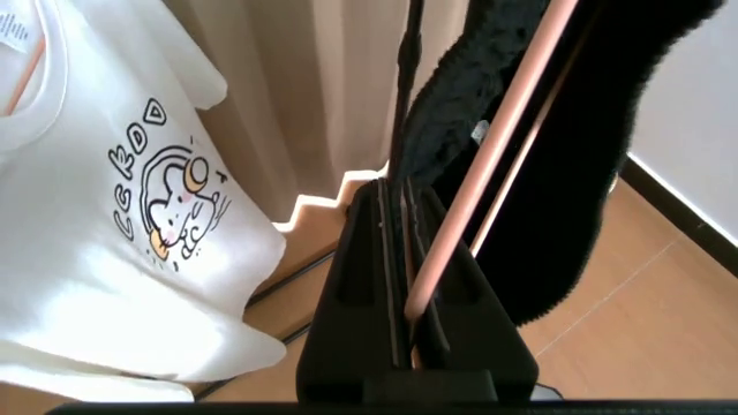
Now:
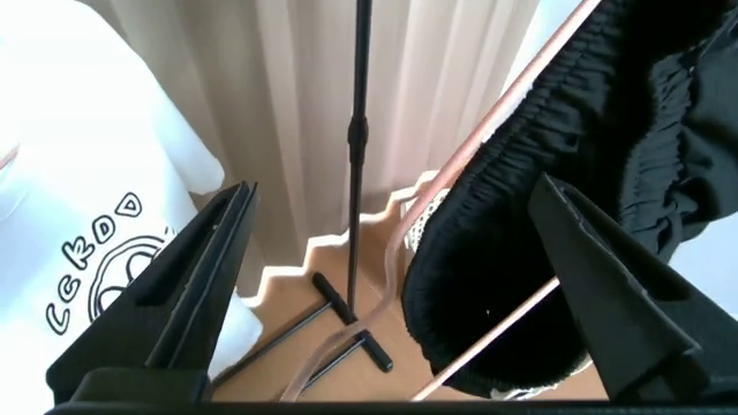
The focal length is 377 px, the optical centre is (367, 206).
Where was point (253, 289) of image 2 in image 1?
[286, 215]
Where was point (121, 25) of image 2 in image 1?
out of view
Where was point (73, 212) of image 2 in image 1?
[109, 118]
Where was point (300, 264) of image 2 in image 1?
[334, 196]
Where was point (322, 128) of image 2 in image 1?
[366, 51]
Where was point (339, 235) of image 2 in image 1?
[376, 171]
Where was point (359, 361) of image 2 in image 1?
hidden
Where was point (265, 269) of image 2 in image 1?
[299, 196]
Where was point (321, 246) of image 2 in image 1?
[356, 179]
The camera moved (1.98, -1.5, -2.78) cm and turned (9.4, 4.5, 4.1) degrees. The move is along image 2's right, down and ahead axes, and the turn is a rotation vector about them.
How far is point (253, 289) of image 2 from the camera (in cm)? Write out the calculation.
Match in image 1: (286, 215)
Lens distortion: small
Without the rotation = (286, 215) rotated by (-9.4, -4.5, -4.1) degrees = (256, 286)
Parallax in x = 256 - 253 = 3 px, too small to triangulate
Depth by eye ≈ 120.8 cm
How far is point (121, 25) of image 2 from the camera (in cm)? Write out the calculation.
Match in image 1: out of view, so can't triangulate
Depth by eye ≈ 50.9 cm
